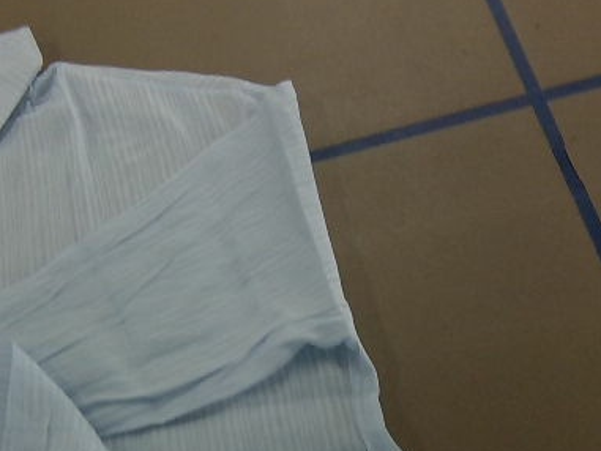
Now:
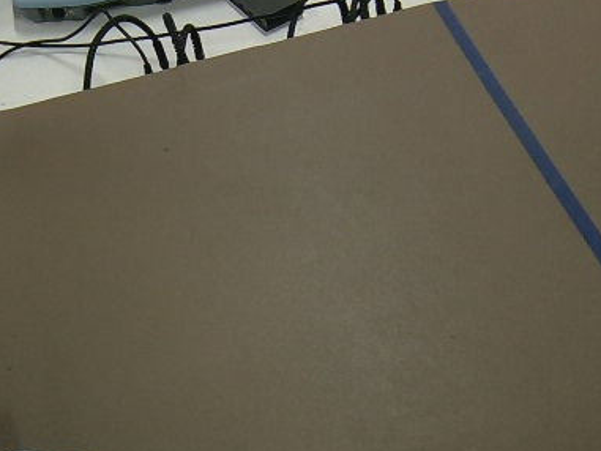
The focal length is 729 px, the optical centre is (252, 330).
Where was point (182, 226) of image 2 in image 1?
out of view
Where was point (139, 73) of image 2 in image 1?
out of view
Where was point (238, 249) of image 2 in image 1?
out of view
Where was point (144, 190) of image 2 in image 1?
out of view
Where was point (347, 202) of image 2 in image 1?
out of view
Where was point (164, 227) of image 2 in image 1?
out of view
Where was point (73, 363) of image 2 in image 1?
[96, 9]
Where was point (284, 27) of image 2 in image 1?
out of view
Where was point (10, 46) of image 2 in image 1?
out of view
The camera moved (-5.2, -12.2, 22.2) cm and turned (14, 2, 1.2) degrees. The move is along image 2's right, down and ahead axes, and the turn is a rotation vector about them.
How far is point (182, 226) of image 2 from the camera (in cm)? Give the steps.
In image 1: out of view, so can't triangulate
Depth ~ 43.6 cm
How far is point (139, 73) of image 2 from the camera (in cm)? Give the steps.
In image 1: out of view, so can't triangulate
Depth ~ 68.2 cm
